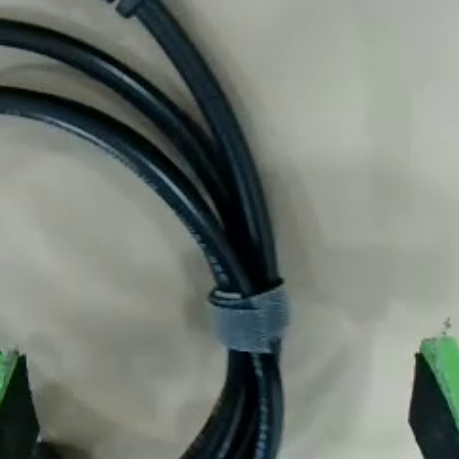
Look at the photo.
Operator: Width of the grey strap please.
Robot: 17 millimetres.
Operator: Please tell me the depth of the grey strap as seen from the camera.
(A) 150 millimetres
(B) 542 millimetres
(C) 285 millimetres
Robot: A
